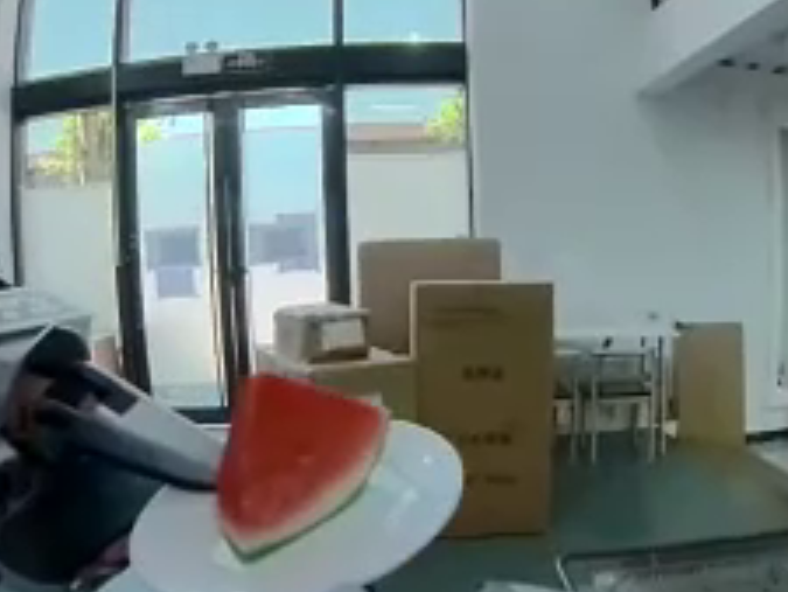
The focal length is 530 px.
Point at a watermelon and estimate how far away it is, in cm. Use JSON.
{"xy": [299, 446], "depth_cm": 22.3}
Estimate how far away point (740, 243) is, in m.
3.606
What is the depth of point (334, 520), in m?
0.213
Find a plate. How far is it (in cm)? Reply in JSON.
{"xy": [408, 502], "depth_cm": 21.6}
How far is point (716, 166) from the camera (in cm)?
354.0
